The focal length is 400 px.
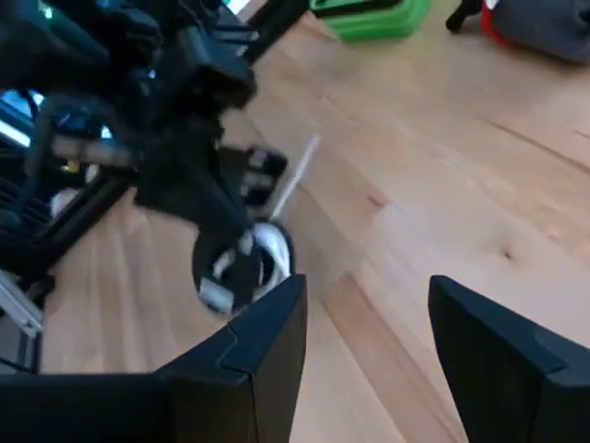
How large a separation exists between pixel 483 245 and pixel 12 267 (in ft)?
1.945

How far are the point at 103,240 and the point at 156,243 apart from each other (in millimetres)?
128

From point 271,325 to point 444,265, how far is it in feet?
0.628

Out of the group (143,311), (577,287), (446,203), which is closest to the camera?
(577,287)

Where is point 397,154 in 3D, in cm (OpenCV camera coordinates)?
(8.1, -5.3, 30.6)

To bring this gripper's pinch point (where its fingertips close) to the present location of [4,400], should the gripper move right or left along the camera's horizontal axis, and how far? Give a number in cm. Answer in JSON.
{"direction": "left", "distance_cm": 4.6}

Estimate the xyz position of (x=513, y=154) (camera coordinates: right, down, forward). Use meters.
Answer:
(0.143, -0.044, 0.246)

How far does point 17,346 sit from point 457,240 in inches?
22.09

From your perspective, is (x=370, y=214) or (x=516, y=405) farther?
(x=370, y=214)

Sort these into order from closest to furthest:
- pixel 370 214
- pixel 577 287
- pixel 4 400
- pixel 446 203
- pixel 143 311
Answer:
pixel 4 400, pixel 577 287, pixel 446 203, pixel 370 214, pixel 143 311

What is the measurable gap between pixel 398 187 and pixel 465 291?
0.679 feet

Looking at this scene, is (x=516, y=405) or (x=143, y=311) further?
(x=143, y=311)

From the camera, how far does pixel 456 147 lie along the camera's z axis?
0.903ft

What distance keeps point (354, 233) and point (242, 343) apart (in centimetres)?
23.4

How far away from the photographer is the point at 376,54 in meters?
0.383

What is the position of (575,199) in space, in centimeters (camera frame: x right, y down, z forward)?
(16.0, -1.2, 20.9)

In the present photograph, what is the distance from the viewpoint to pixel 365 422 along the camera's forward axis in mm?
224

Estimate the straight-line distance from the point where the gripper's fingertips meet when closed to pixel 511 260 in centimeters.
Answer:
15.0

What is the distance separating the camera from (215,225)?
0.840ft

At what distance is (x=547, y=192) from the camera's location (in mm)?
221

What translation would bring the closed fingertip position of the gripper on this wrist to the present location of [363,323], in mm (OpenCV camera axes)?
(24, 47, 148)

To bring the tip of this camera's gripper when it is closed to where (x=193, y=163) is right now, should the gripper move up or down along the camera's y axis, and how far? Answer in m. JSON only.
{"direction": "up", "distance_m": 0.056}

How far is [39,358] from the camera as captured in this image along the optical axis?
490 mm

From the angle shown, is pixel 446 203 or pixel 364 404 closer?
pixel 364 404

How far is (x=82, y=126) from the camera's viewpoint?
0.253m

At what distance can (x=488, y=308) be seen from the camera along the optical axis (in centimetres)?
7.9

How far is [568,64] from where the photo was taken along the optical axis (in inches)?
9.89
